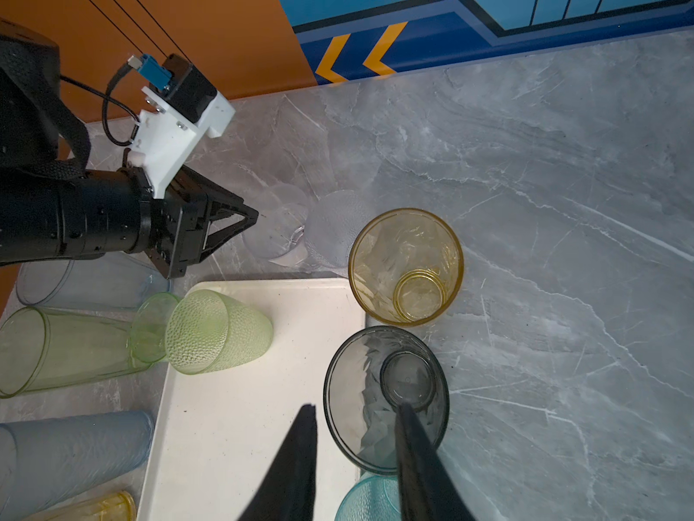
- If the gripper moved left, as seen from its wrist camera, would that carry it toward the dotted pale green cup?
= yes
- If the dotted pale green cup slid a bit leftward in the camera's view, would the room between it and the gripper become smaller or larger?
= larger
